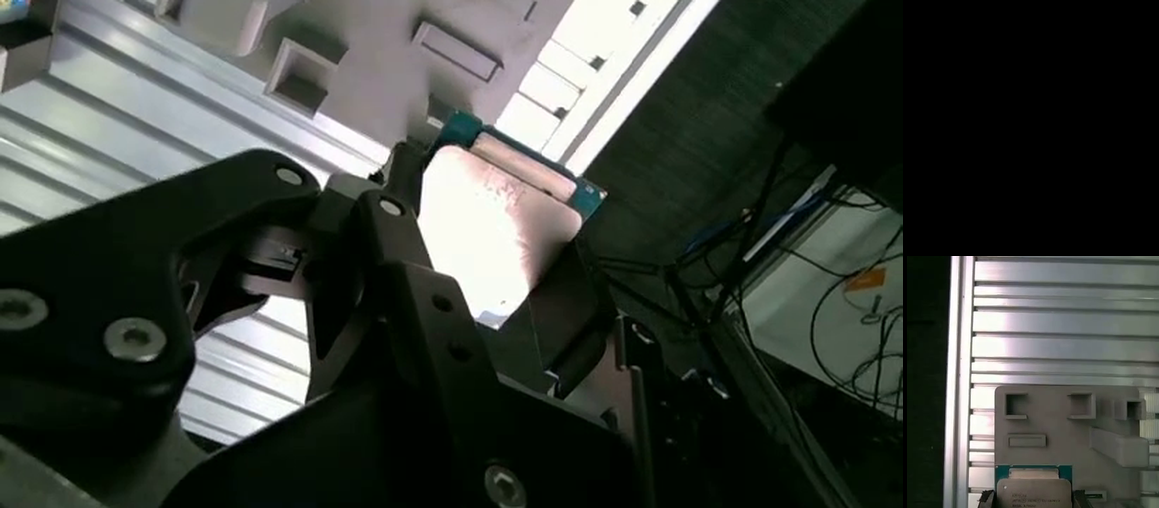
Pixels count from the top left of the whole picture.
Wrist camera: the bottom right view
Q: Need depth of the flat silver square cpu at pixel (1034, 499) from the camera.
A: 144 mm
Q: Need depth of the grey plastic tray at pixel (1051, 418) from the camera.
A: 390 mm
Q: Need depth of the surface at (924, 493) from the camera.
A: 1151 mm
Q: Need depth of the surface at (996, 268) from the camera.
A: 413 mm
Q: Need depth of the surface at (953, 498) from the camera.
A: 376 mm
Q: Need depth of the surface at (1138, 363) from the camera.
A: 411 mm
